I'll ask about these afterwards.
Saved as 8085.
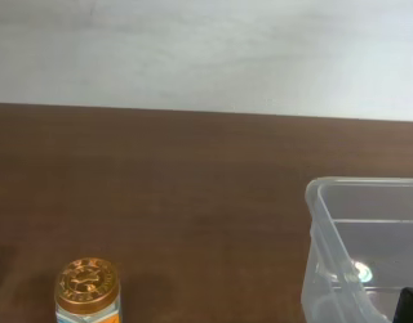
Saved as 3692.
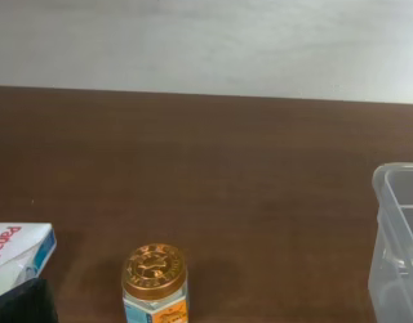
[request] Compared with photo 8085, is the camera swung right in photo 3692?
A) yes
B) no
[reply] B) no
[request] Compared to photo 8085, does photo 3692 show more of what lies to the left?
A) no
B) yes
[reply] B) yes
